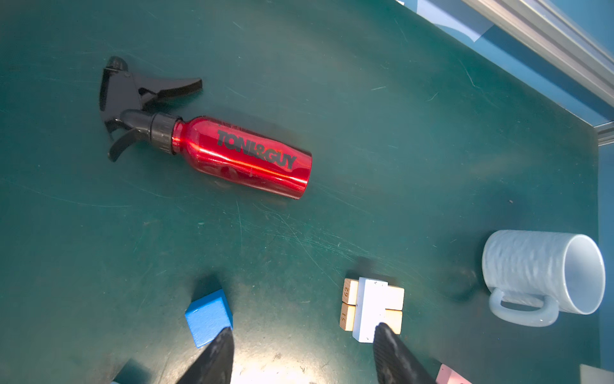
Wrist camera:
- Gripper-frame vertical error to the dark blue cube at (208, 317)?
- Down: 0.068 m
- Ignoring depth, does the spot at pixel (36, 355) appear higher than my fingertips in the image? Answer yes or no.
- No
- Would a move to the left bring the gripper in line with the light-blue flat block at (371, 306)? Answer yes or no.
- No
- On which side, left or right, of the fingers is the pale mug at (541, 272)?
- Right
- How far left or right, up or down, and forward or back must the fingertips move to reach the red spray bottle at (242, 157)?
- Left: 0.049 m; up: 0.043 m; forward: 0.119 m
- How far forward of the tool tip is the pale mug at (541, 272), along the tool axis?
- 0.135 m
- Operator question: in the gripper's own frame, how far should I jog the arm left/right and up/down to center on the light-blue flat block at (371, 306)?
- Right: 0.075 m; down: 0.100 m
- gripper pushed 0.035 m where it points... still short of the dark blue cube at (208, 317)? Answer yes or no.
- Yes
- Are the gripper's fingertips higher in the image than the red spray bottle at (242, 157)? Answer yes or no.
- No
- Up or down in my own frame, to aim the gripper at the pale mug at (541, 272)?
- Down
